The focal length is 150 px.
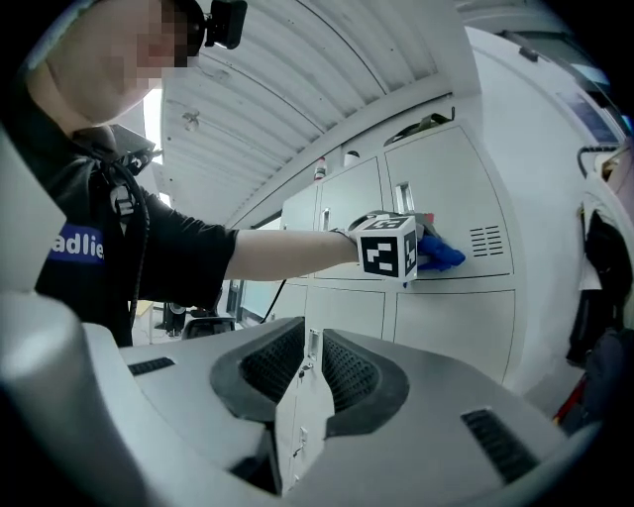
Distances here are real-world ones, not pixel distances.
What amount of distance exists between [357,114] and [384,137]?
374 mm

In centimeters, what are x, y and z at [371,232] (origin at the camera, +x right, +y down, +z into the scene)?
(7.1, -2.4, 18.8)

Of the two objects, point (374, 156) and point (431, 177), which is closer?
point (431, 177)

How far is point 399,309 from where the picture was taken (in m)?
0.313

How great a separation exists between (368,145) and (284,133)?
0.860 meters

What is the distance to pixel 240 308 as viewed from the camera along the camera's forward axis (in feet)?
9.166

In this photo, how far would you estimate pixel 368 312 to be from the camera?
0.366 meters

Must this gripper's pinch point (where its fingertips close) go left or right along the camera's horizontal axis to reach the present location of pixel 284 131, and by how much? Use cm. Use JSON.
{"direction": "left", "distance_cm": 32.8}

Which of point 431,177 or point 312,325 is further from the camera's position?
point 312,325

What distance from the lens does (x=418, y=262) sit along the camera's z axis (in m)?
0.260

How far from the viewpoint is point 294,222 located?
715mm

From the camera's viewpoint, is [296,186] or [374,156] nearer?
[374,156]

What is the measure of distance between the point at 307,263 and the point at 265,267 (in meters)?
0.078

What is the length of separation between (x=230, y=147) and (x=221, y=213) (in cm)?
192.2

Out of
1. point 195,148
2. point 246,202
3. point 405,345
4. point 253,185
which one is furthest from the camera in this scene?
point 246,202

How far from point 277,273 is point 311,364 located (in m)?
0.382

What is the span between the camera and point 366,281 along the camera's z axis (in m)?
0.393

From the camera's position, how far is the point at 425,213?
1.040ft

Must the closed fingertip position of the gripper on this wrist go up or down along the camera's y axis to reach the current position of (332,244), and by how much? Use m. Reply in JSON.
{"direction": "up", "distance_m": 0.065}

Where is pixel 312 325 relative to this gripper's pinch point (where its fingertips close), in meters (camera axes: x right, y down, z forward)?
(-0.010, 0.204, 0.377)

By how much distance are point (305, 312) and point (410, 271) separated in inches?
16.82

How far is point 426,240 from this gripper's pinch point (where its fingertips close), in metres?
0.273

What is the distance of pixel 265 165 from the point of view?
176.1 cm

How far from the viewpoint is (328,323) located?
17.36 inches

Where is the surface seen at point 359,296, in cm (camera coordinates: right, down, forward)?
(11.5, 12.7, 39.5)

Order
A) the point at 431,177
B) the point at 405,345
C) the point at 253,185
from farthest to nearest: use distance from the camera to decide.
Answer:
the point at 253,185
the point at 431,177
the point at 405,345

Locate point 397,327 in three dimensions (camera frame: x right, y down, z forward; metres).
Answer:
(0.189, 0.180, 0.305)
